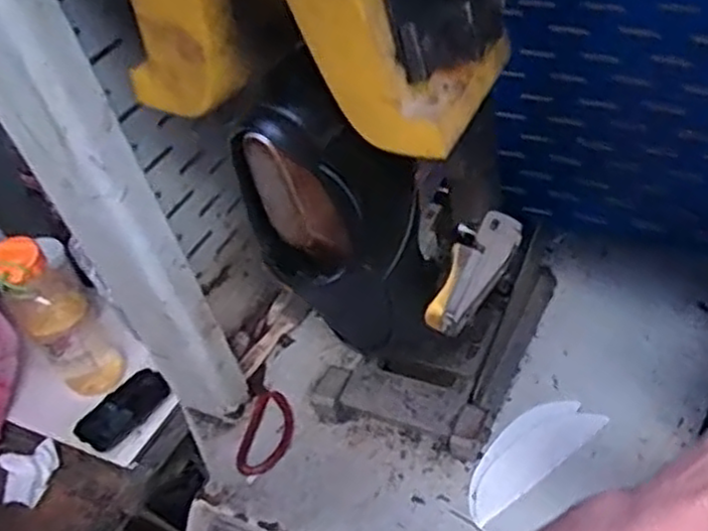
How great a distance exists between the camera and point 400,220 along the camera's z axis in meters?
0.490

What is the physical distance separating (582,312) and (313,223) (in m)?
0.393

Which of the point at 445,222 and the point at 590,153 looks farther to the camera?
the point at 590,153

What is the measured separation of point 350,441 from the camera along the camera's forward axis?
0.685 metres

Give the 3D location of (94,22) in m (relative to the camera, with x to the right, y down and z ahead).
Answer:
(-0.181, -0.173, 0.582)

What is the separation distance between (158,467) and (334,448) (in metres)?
0.276

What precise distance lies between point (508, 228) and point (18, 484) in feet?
2.030

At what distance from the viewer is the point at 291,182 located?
0.428 metres

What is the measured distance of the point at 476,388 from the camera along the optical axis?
0.672m

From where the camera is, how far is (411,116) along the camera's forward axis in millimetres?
386

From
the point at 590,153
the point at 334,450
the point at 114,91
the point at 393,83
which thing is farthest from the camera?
the point at 590,153

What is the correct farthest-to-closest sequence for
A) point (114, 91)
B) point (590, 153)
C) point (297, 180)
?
point (590, 153) → point (114, 91) → point (297, 180)

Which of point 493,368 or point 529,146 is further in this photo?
point 529,146

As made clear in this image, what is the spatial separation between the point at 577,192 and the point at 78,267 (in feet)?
1.925

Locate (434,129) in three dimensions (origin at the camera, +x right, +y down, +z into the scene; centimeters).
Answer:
(4.4, -7.1, 38.6)

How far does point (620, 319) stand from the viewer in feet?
2.367

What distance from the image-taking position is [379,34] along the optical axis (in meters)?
0.369

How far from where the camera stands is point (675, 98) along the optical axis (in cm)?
68.7

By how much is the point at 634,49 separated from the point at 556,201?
19.4 centimetres

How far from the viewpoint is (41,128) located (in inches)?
20.12

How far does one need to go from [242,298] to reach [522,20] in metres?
0.394

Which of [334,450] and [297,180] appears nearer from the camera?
[297,180]

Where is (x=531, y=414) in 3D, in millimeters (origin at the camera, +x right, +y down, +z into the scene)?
(166, 139, 654)
